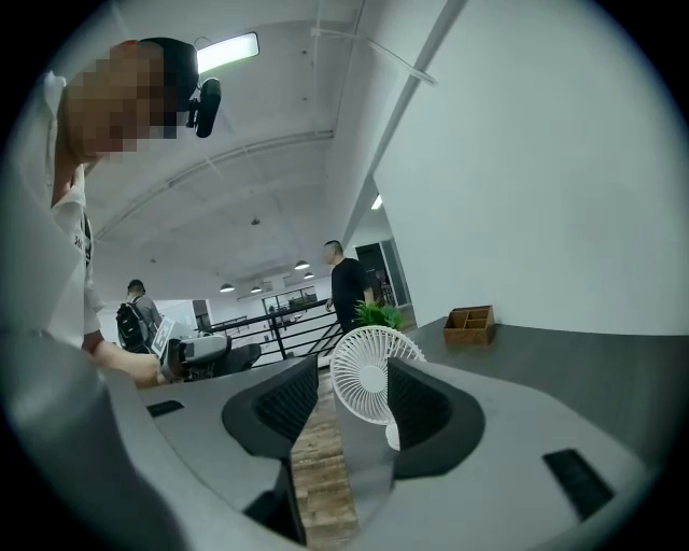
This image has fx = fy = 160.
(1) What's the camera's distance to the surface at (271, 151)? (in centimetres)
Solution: about 194.2cm
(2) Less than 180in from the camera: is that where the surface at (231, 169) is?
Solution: yes
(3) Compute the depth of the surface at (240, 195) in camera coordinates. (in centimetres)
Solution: about 277.4cm
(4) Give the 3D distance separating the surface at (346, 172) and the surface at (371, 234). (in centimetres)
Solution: about 295.9cm
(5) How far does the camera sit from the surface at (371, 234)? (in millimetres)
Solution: about 4867mm
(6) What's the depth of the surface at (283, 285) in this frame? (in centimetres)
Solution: about 528.9cm
